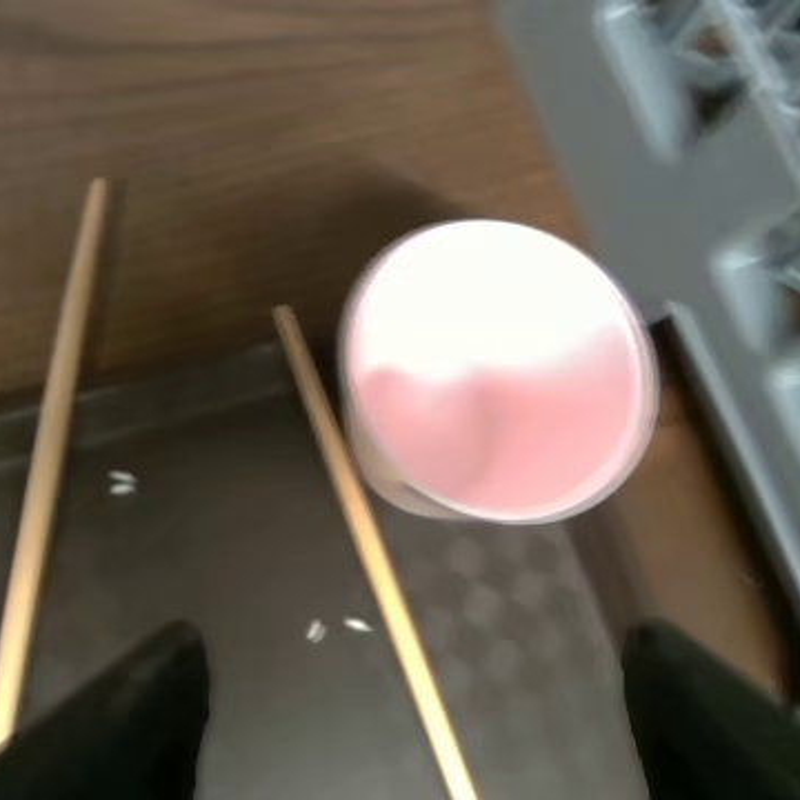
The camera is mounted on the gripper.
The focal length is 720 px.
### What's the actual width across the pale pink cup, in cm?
7.8

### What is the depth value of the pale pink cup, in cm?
22.4

